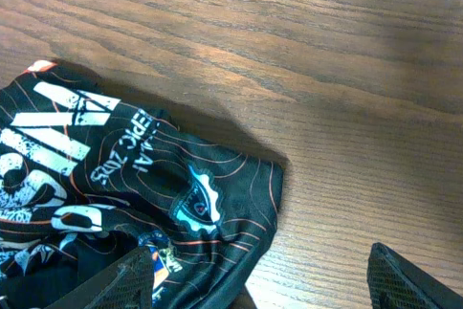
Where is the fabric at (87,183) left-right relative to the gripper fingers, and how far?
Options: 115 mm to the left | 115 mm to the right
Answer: 115 mm to the left
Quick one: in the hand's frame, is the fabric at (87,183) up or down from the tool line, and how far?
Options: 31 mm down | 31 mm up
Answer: 31 mm down
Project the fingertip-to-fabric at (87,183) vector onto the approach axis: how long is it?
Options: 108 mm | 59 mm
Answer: 108 mm
